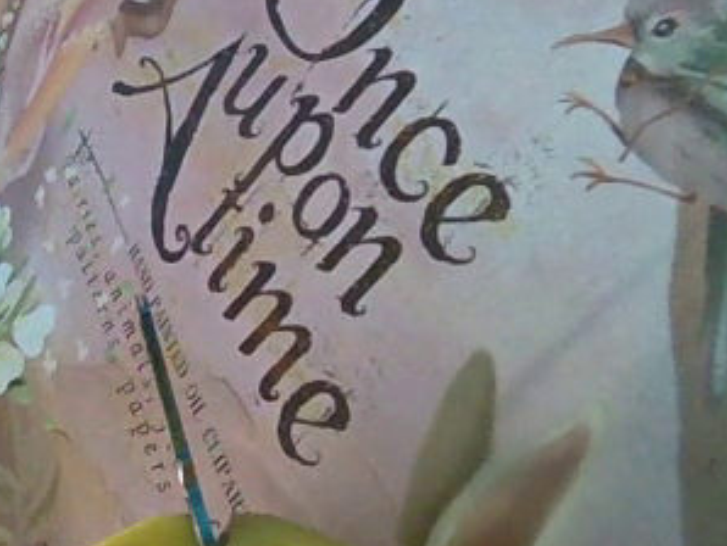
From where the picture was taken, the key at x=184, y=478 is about 0.117 meters away.
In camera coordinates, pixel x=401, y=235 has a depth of 0.102 meters.
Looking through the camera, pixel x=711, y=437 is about 0.080 meters away.
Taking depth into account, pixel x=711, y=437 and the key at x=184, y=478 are 0.062 meters apart.
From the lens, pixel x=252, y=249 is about 0.116 meters away.
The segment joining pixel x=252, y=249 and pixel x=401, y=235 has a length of 0.023 meters.
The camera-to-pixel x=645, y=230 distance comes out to 0.085 meters.
